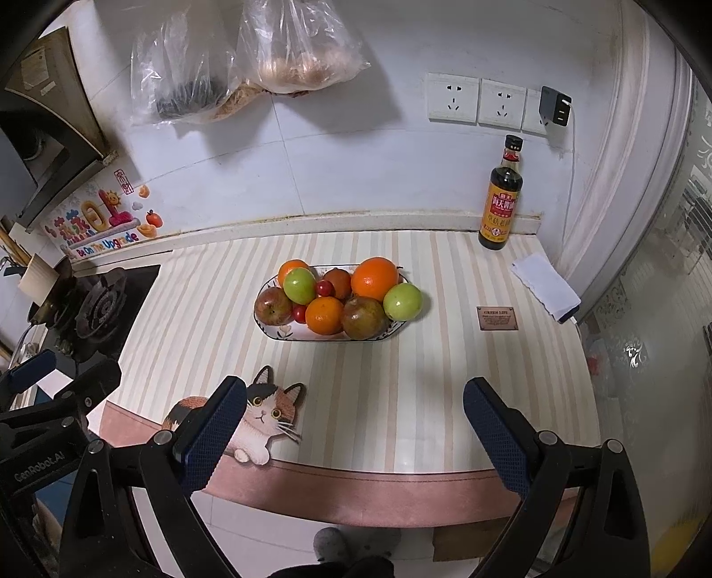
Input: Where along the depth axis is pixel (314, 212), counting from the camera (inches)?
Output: The camera sees pixel (314, 212) at a depth of 22.9 inches.
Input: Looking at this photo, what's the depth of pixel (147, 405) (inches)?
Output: The depth of pixel (147, 405) is 15.7 inches.
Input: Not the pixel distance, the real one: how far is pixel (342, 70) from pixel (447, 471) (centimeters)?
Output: The 3D distance between pixel (342, 70) and pixel (447, 471) comes to 54.9 centimeters.
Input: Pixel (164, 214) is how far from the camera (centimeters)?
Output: The distance between the lens and pixel (164, 214) is 57.9 centimeters.
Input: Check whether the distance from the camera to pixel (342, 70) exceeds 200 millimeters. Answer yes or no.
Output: Yes
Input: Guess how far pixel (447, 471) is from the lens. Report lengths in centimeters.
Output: Pixel (447, 471) has a depth from the camera of 30.7 centimeters.
